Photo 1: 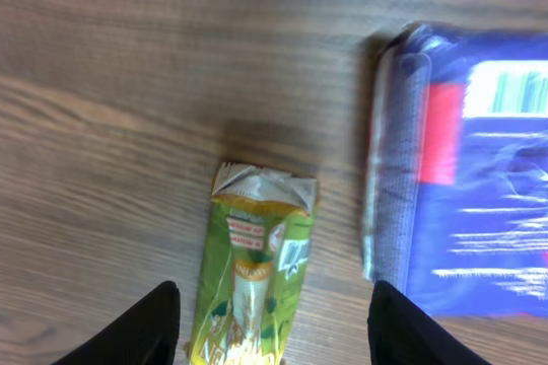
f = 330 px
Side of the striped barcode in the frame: right.
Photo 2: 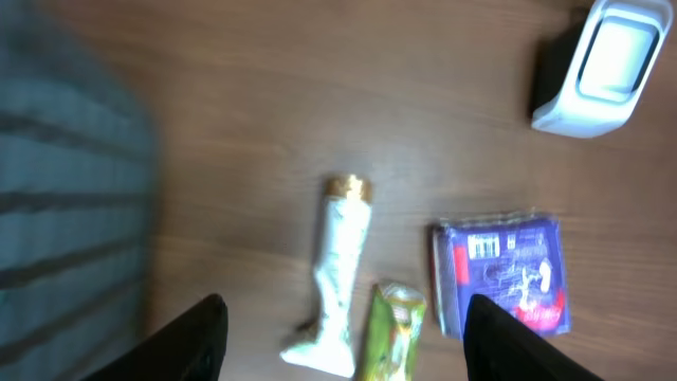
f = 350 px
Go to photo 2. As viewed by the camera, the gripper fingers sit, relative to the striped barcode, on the left.
